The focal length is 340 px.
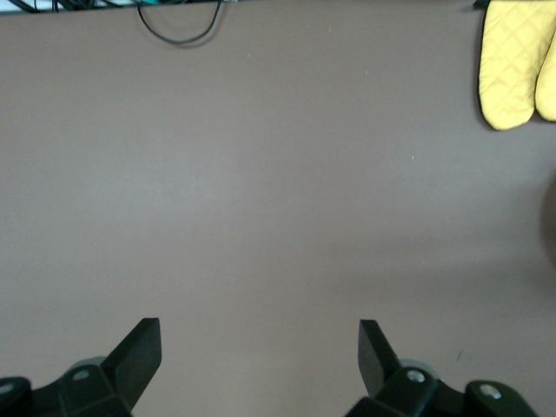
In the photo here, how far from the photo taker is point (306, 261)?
0.625 metres

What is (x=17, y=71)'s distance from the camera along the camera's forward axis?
0.633 m

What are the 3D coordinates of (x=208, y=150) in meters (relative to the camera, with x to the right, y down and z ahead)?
(-0.134, -0.115, 0.627)

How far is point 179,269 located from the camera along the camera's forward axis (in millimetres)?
630

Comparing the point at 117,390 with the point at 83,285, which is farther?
the point at 83,285

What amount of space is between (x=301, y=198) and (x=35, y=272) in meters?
0.525

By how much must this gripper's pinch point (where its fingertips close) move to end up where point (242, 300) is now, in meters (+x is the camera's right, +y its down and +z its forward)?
(-0.060, 0.102, 0.464)

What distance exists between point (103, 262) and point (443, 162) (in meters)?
0.663

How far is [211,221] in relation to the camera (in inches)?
24.72

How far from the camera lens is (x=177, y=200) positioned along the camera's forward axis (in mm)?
629

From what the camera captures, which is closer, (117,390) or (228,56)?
(117,390)

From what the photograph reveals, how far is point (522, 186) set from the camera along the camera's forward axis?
0.616m

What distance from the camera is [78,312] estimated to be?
63.5cm

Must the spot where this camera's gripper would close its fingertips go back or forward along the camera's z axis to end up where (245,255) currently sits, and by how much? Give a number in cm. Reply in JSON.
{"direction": "forward", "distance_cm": 46.3}

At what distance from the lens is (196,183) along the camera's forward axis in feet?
2.061

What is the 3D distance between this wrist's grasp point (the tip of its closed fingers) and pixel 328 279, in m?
0.475

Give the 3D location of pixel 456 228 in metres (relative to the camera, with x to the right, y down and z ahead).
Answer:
(0.325, 0.031, 0.619)

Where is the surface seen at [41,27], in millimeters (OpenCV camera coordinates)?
(-453, -350, 632)

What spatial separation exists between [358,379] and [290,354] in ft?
0.442

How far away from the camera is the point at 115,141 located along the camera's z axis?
631 millimetres

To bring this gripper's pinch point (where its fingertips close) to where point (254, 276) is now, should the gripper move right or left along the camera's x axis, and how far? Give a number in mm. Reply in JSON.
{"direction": "left", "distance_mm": 39}

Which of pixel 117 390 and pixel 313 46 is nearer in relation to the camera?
pixel 117 390

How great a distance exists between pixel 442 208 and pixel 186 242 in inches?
18.90

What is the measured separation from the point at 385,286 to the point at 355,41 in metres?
0.457

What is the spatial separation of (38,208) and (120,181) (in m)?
0.166
